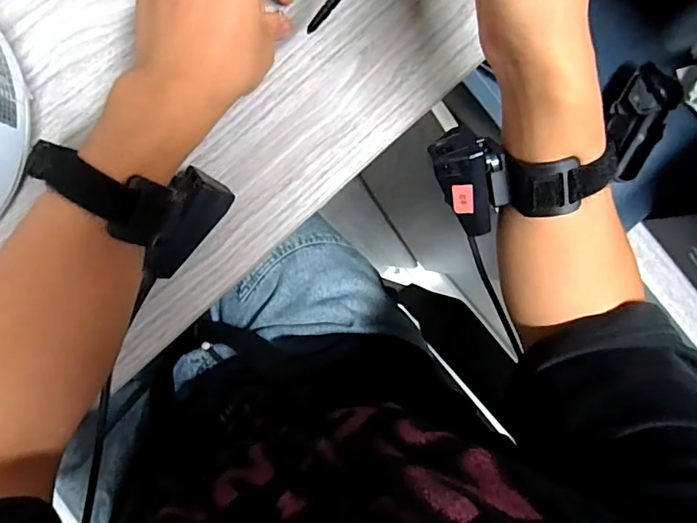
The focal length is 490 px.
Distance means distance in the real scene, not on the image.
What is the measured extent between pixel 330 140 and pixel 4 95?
0.20 metres

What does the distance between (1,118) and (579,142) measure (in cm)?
31.7

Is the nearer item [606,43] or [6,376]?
[6,376]

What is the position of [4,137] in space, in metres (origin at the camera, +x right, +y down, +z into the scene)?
(-0.194, -0.070, 0.276)

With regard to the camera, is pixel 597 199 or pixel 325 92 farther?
pixel 325 92

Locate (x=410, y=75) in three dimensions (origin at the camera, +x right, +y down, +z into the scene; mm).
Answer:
(44, -133, 355)

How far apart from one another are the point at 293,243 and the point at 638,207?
35.3 cm

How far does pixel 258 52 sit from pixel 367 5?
11.4 centimetres

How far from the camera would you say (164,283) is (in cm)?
34.2

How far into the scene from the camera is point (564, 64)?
0.787 ft

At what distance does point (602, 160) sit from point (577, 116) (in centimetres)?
3.4

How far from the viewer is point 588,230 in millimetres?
296

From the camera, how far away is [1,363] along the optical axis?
234 mm

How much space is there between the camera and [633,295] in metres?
0.32

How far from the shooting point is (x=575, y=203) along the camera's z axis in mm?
289

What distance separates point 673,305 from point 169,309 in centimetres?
47.5

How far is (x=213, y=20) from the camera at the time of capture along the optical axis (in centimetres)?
25.5

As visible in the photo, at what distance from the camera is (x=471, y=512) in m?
0.23

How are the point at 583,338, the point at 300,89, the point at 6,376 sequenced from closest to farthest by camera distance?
the point at 6,376
the point at 583,338
the point at 300,89

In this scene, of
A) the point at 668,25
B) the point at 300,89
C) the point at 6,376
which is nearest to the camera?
the point at 6,376

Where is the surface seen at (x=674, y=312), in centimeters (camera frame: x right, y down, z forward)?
(32.6, 5.1, 49.9)

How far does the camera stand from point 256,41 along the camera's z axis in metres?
0.28

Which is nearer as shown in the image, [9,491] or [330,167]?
[9,491]
